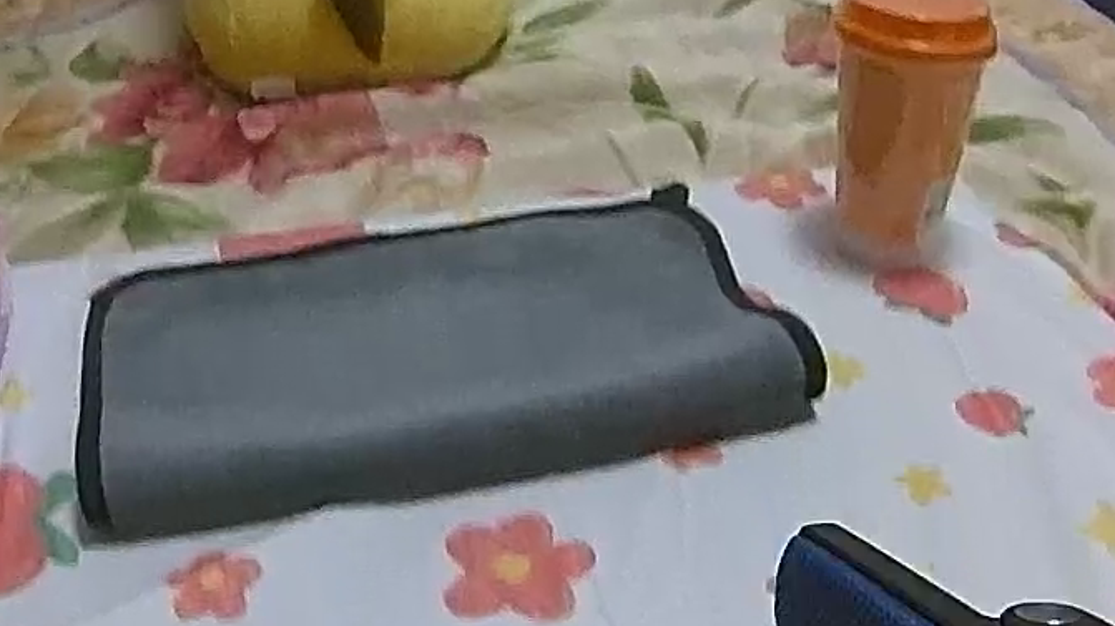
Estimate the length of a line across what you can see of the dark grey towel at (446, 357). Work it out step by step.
Real size ≈ 29.8 cm
Edge pixels: (79, 416), (767, 307)
Apparent size = sqrt((767 - 79)^2 + (416 - 307)^2) = 697 px
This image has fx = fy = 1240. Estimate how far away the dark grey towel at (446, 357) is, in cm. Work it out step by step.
Depth = focal length * real size / apparent size = 1240 * 29.8 / 697 = 53.0 cm
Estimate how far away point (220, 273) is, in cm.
61.1
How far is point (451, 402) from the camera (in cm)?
49.0
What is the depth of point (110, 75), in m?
0.926
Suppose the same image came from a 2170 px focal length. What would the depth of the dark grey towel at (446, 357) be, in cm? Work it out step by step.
Depth = focal length * real size / apparent size = 2170 * 29.8 / 697 = 92.8 cm
